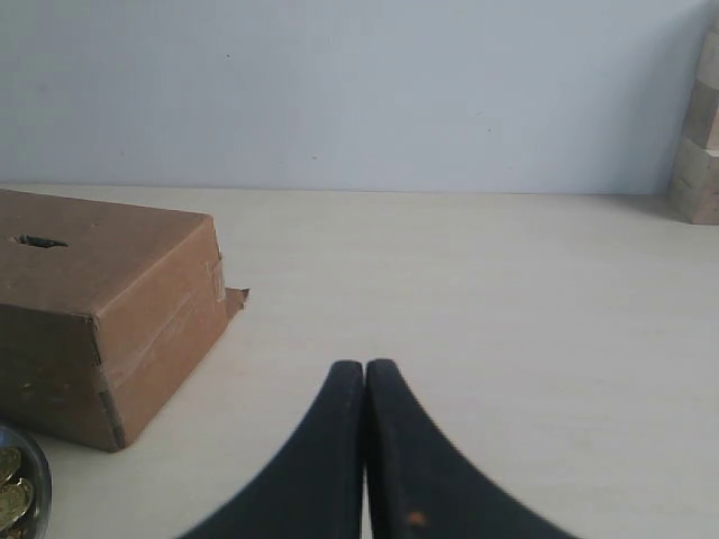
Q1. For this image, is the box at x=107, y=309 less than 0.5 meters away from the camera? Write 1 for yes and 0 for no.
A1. 1

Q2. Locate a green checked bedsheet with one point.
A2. not in this picture

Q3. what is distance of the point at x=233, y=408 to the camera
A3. 0.379 meters

